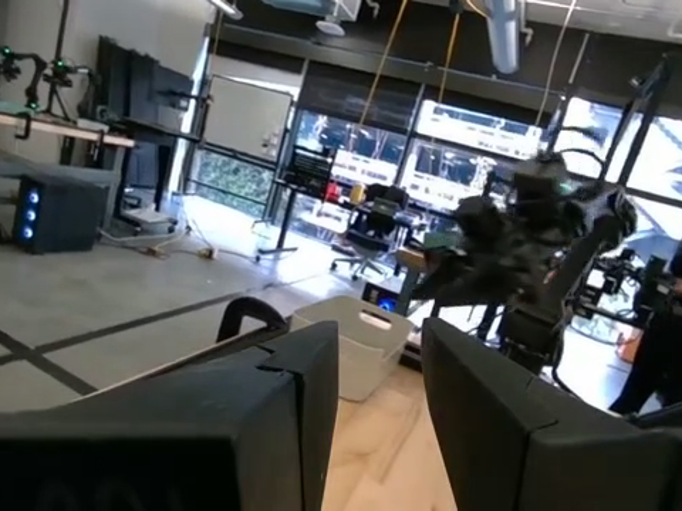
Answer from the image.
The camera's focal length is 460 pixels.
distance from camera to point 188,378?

60 millimeters.

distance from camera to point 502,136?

4098 millimeters.

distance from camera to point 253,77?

4898 millimeters.

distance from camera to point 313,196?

4349 millimeters.

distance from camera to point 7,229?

3060 millimeters.

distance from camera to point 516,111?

4090 millimeters.

